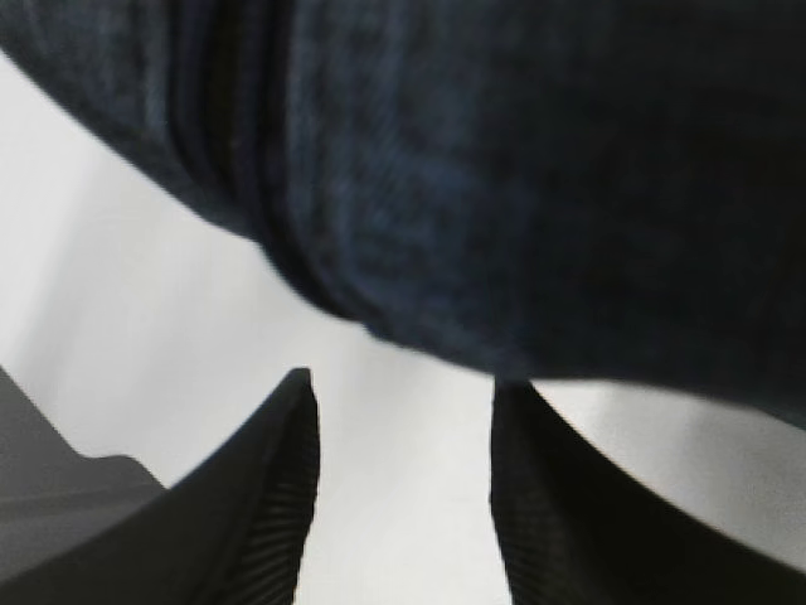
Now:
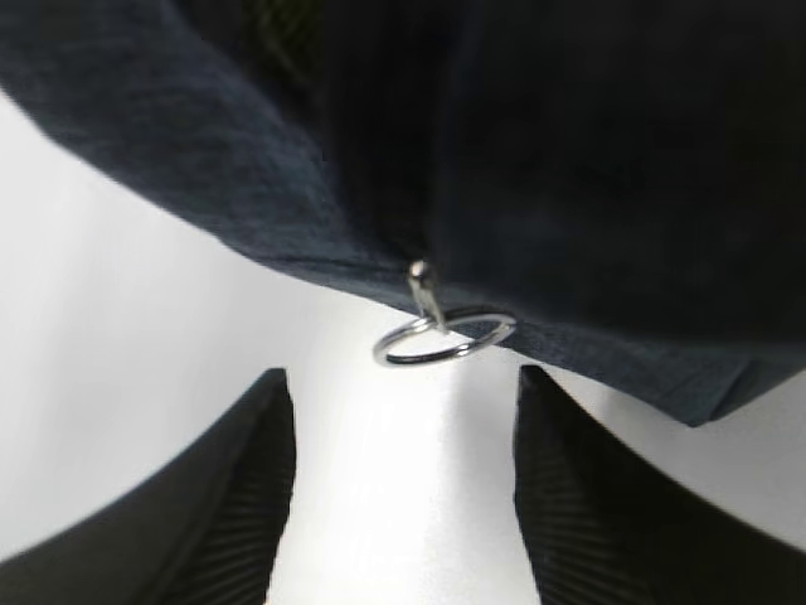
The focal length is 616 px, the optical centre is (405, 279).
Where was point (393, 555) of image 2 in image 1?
[458, 445]
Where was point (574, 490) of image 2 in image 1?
on the gripper
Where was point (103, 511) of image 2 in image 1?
on the gripper
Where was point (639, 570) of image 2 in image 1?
on the gripper
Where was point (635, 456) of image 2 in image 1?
on the gripper
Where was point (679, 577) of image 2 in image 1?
on the gripper
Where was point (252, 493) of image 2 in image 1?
on the gripper
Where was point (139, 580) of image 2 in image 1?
on the gripper
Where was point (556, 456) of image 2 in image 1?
on the gripper
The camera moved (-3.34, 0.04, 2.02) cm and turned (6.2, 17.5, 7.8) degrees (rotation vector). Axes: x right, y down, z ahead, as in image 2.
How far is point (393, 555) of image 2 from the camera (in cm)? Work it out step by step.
Match in image 1: (458, 445)
Lens distortion: small
With the camera's turn undone = (458, 445) rotated by (-6.2, -17.5, -7.8) degrees = (295, 526)
Parallax in x = 295 - 393 = -98 px
Pixels from centre = 295 - 405 = -110 px
Depth = (focal length × move right - pixels from centre × move ahead) / parallax = (616 × (-3.34) - (-110) × 2.02) / (-98) = (-2057.44 - (-222.2)) / (-98) = -1835.24 / (-98) = 18.7 cm
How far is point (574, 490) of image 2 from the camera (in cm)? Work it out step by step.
Match in image 1: it moves with the camera, so can't triangulate
Depth ≈ 8.3 cm
